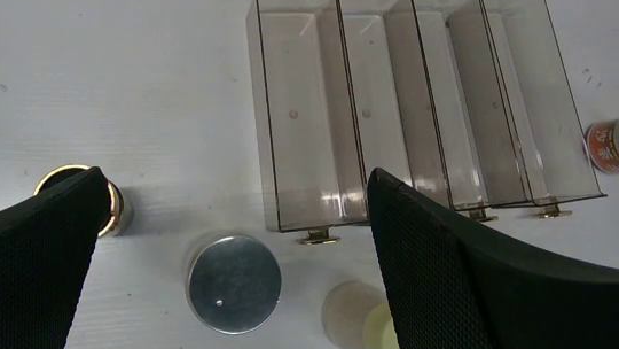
**Question:** Am I right that the object at pixel (234, 284) is wider than 1.4 inches? Return a boolean.
**Answer:** true

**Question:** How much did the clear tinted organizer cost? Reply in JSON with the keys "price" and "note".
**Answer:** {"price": null, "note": "The price can't be told from the photo."}

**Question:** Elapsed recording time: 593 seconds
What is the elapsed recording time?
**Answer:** The elapsed recording time is 593 seconds.

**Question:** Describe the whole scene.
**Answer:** Clear, smoky-tinted trays or drawers with small metallic knobs lie on a pale surface. Around them are a few round items, including one with a gold-coloured rim and one with a flat silvery-grey top. Dark gripper fingers reach in from the lower part of the view.

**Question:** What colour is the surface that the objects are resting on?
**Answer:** The surface is a pale greyish white.

**Question:** How long would a straight line from the bins at pixel (414, 97) to the object at pixel (234, 284) be? Answer in inches. Leave out the unit.
**Answer:** 12.3

**Question:** distance from camera to the bins at pixel (414, 97)? Answer in inches. Leave out the unit.
**Answer:** 19.1

